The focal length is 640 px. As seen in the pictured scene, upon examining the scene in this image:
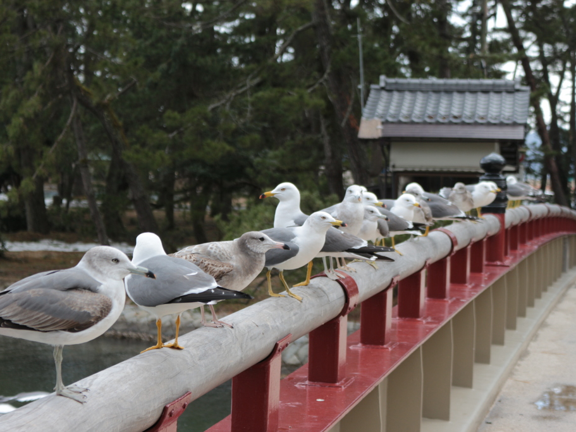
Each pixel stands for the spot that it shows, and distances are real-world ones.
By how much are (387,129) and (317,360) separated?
7.56 m

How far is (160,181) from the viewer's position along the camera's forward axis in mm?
19643

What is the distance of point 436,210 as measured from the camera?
176 inches

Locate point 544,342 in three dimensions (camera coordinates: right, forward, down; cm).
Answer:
(249, 630, 123)

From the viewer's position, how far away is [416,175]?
33.3 feet

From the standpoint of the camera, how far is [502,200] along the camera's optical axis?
236 inches

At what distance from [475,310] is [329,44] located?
8.46 metres

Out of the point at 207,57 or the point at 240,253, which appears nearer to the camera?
the point at 240,253

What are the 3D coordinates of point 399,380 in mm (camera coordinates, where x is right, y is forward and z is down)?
(565, 3272, 835)

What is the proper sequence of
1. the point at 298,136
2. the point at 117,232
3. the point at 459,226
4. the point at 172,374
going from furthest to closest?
the point at 117,232, the point at 298,136, the point at 459,226, the point at 172,374

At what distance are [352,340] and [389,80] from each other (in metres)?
8.31

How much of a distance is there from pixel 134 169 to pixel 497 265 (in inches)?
434

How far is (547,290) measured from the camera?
895 cm

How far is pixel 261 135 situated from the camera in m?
17.8

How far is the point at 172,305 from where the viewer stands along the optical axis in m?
1.64

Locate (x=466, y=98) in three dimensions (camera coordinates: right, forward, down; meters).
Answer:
(2.93, 10.58, -1.92)

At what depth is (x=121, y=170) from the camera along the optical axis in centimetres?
2192

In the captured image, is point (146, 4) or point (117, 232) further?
point (117, 232)

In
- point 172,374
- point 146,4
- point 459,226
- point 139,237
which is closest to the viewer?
point 172,374

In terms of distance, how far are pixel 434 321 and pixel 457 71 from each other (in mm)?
12804

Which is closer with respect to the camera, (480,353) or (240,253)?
(240,253)

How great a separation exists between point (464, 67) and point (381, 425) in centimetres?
1323

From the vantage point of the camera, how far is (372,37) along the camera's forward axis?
14.3m
